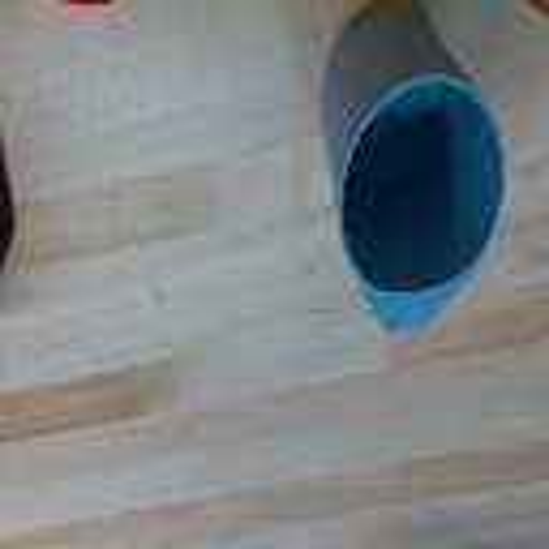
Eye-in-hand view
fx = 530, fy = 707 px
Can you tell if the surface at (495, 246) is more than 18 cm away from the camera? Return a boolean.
True
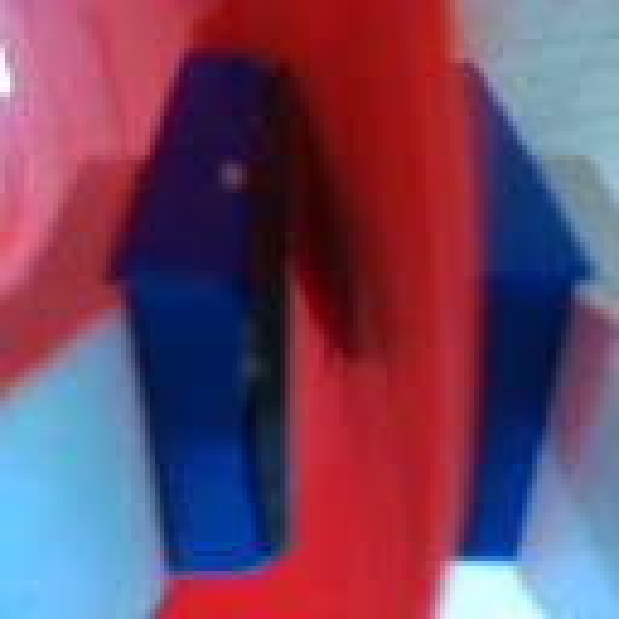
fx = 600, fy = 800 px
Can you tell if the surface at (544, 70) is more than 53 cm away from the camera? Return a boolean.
False
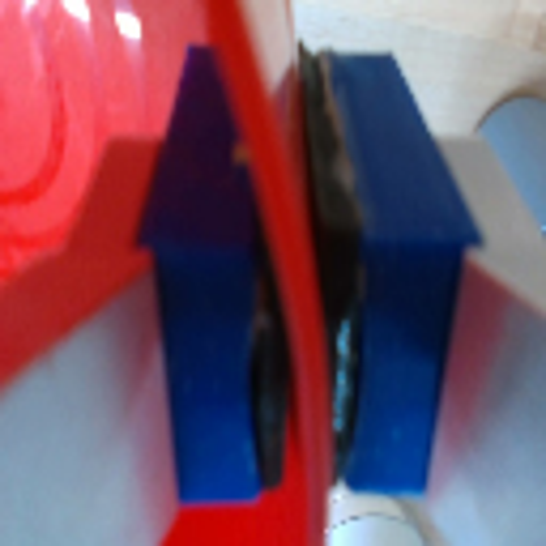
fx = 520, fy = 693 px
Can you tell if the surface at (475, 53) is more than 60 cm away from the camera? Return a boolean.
False
